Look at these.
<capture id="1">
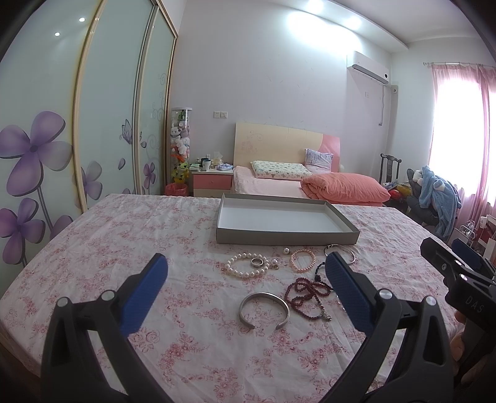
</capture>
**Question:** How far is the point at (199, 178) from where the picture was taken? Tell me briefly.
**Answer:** The depth of the point at (199, 178) is 211 centimeters.

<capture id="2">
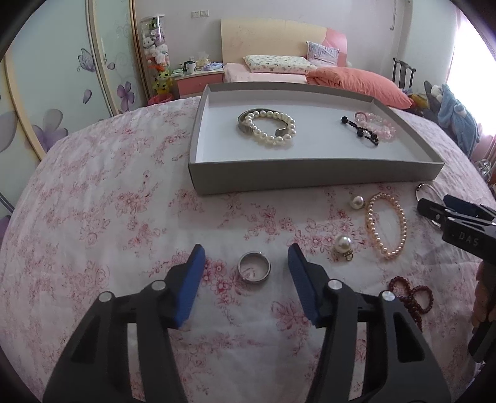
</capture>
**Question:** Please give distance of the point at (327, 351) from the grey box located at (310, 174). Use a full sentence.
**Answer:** The point at (327, 351) and the grey box located at (310, 174) are 13 centimeters apart.

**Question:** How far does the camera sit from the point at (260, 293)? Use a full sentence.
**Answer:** The range from the camera to the point at (260, 293) is 11 centimeters.

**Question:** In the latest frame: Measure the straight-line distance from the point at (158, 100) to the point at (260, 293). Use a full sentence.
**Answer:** The straight-line distance between the point at (158, 100) and the point at (260, 293) is 196 centimeters.

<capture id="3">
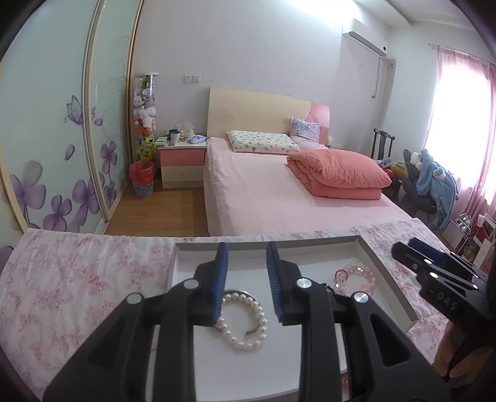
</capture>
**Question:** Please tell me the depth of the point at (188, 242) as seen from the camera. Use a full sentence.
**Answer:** The point at (188, 242) appears at a camera distance of 26 centimeters.

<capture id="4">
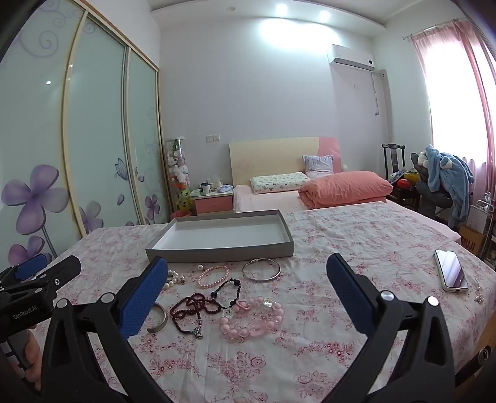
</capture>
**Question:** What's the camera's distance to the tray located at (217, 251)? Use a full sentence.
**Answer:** Measured from the camera, the tray located at (217, 251) is 37 centimeters away.

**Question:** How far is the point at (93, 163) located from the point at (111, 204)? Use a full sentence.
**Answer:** The Euclidean distance from the point at (93, 163) to the point at (111, 204) measures 37 centimeters.

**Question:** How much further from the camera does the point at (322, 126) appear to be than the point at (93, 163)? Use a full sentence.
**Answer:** How much farther the point at (322, 126) is than the point at (93, 163) from the camera: 138 centimeters.

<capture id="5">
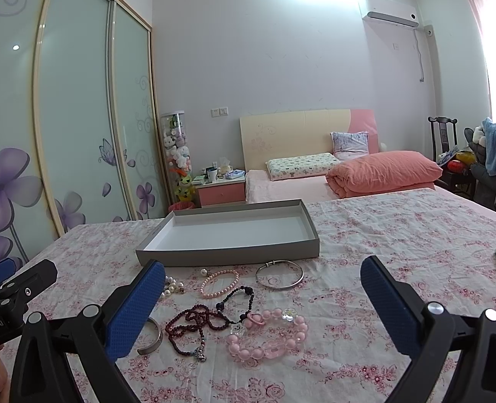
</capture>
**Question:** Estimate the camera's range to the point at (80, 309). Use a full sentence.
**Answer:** From the lens, the point at (80, 309) is about 28 centimeters away.

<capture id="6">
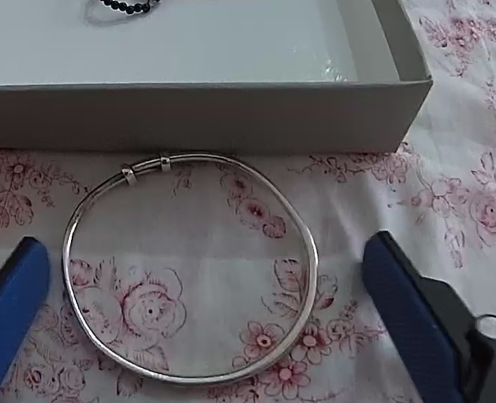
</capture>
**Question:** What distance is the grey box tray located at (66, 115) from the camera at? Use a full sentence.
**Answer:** The grey box tray located at (66, 115) appears at a camera distance of 11 centimeters.

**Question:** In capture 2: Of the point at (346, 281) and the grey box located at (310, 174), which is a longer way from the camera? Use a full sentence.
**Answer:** Of the point at (346, 281) and the grey box located at (310, 174), the more remote from the camera is the grey box located at (310, 174).

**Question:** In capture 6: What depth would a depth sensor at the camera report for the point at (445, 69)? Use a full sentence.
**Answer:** The distance between the lens and the point at (445, 69) is 16 centimeters.

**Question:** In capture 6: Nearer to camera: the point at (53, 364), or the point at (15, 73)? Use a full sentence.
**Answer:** From the camera's viewpoint, the closer of the point at (53, 364) and the point at (15, 73) is the point at (53, 364).

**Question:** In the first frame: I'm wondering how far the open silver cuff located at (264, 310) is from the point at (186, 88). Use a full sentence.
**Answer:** The direct distance between the point at (186, 88) and the open silver cuff located at (264, 310) works out to 250 centimeters.

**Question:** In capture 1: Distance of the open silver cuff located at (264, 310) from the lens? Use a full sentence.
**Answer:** The distance from the camera to the open silver cuff located at (264, 310) is 23 centimeters.

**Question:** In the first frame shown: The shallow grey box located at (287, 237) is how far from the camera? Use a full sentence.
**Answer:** The camera's distance to the shallow grey box located at (287, 237) comes out to 37 centimeters.

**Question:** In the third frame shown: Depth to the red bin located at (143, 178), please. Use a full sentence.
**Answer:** As far as I can tell, the red bin located at (143, 178) is 158 centimeters from the camera.

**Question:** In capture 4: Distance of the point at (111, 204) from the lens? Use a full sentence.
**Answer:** The z-distance from the camera to the point at (111, 204) is 122 centimeters.

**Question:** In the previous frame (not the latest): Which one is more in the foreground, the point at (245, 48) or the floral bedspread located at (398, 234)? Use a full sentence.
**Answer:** The nearer to the camera, of the point at (245, 48) and the floral bedspread located at (398, 234), is the floral bedspread located at (398, 234).

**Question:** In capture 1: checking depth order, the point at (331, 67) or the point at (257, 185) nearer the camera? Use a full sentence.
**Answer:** Of the point at (331, 67) and the point at (257, 185), the shallower in depth is the point at (257, 185).

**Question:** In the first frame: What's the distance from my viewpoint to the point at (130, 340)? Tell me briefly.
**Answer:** The depth at the point at (130, 340) is 15 centimeters.

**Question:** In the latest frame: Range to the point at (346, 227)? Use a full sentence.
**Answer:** The point at (346, 227) has a depth from the camera of 13 centimeters.

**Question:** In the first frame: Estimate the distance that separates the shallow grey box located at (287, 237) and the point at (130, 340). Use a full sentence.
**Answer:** The segment joining the shallow grey box located at (287, 237) and the point at (130, 340) has a length of 33 centimeters.

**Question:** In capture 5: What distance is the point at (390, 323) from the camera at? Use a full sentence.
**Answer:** The z-distance from the camera to the point at (390, 323) is 7 centimeters.

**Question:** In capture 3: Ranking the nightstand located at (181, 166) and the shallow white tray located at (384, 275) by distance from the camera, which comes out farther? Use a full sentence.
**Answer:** As for the nightstand located at (181, 166) and the shallow white tray located at (384, 275), the farther away is the nightstand.

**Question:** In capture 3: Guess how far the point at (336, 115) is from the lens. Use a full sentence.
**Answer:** The picture puts the point at (336, 115) at a depth of 222 centimeters.

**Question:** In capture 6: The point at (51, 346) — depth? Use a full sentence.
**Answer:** The camera's distance to the point at (51, 346) comes out to 11 centimeters.

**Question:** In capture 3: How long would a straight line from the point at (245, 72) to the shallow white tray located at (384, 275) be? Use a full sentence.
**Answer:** Measured point to point, the point at (245, 72) and the shallow white tray located at (384, 275) are 214 centimeters apart.

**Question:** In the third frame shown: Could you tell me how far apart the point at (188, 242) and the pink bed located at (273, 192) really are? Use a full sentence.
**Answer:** Taking depth into account, the point at (188, 242) and the pink bed located at (273, 192) are 93 centimeters apart.

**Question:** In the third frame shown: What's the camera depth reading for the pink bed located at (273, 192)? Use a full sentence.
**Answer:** The depth at the pink bed located at (273, 192) is 114 centimeters.

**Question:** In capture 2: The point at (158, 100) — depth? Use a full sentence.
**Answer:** The distance between the lens and the point at (158, 100) is 152 centimeters.

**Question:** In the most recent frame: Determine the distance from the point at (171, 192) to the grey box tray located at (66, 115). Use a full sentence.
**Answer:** The real-world distance between the point at (171, 192) and the grey box tray located at (66, 115) is approximately 4 centimeters.

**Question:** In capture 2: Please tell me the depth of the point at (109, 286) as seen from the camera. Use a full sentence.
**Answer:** Along the camera's viewing axis, the point at (109, 286) is 11 centimeters out.

